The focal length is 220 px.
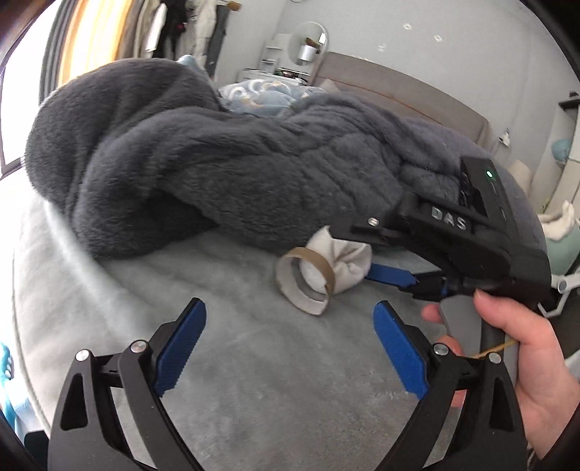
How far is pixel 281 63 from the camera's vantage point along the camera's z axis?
1.802 m

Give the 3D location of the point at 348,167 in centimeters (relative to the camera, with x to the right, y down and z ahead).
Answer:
(7.4, -8.9, 25.8)

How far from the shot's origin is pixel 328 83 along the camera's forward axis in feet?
4.446

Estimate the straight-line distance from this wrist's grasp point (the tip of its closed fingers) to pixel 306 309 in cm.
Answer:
5.5

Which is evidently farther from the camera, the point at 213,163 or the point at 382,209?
the point at 382,209

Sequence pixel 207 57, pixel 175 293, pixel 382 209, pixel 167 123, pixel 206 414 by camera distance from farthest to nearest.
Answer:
pixel 207 57 > pixel 382 209 > pixel 175 293 > pixel 167 123 > pixel 206 414

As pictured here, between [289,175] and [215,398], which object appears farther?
[289,175]

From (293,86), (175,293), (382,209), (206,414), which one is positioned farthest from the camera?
(293,86)

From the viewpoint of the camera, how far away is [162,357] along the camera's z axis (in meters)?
0.064

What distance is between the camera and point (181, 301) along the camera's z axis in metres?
0.150

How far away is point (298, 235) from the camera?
0.651 ft

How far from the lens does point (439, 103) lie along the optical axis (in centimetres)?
118.0

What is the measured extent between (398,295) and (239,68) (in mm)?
2504

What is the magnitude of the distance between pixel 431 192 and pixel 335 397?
0.306 m

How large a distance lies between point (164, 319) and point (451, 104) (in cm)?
203.4

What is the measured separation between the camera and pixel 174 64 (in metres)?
0.169

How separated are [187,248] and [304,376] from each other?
0.153m

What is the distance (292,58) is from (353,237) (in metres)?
2.442

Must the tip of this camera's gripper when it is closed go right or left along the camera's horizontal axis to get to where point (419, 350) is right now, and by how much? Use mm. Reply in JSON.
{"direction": "right", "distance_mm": 52}

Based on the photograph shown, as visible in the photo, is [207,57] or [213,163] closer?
[213,163]

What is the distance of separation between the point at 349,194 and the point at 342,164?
5.0cm

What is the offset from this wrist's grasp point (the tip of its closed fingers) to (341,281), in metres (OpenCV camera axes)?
(0.045, 0.000, 0.052)

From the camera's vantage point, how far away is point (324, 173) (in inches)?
9.45

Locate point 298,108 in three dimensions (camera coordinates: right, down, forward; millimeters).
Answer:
(20, -266, 393)

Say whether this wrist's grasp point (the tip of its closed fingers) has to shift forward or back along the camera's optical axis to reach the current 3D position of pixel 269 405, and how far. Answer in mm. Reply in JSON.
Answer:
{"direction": "back", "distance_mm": 24}

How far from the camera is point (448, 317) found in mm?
111

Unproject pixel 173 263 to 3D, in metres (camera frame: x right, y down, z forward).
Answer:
(-0.102, 0.020, 0.178)
